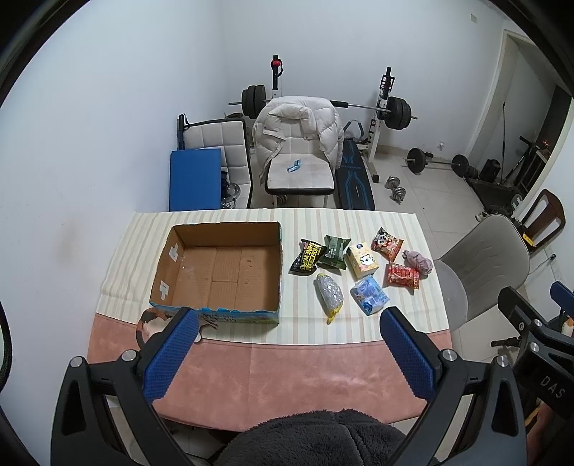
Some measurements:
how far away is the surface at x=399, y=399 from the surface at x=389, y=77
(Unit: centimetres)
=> About 211 centimetres apart.
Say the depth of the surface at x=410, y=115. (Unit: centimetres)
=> The camera is 145 centimetres from the surface at x=410, y=115.
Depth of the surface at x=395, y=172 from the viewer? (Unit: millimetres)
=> Maybe 2013 millimetres.
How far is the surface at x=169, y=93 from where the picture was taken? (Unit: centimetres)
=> 84 centimetres.
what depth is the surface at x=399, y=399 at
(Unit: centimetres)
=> Around 40 centimetres.
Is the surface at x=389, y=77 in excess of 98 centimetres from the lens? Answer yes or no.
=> yes
